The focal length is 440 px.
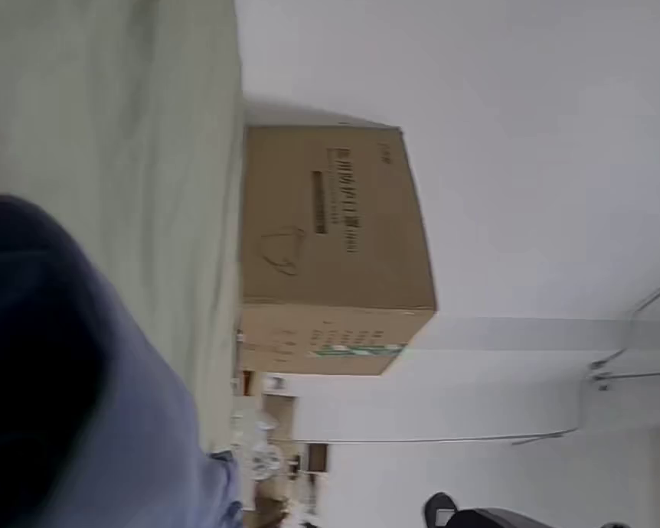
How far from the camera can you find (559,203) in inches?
68.18

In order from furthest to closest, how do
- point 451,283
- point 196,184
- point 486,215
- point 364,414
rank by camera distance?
point 364,414
point 451,283
point 486,215
point 196,184

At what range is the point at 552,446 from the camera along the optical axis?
373.0cm

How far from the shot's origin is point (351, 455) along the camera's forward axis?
11.212 ft

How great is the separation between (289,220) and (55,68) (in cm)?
100.2

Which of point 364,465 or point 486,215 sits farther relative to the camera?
point 364,465

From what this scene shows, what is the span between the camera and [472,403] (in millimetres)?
3577

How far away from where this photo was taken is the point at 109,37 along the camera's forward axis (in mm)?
183

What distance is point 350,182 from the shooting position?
4.031ft

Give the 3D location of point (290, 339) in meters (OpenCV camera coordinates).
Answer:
(-0.103, 0.203, 1.164)

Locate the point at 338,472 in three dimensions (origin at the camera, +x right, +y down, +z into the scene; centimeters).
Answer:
(14.6, 168.7, 333.8)

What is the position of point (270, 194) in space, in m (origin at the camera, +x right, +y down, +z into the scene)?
(-0.155, -0.188, 1.167)

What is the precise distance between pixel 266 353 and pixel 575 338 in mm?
2656

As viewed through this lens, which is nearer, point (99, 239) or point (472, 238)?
point (99, 239)

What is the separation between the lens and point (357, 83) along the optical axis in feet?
3.933

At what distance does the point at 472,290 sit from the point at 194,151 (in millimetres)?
2160

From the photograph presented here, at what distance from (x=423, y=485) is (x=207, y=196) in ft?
11.756

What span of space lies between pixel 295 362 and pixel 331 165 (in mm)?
603

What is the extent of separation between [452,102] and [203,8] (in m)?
0.913

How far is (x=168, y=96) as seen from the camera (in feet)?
1.060

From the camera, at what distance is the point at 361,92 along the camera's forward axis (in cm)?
122.8

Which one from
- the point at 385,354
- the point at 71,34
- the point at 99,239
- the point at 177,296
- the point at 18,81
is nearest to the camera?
the point at 18,81

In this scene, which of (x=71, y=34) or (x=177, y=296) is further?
(x=177, y=296)
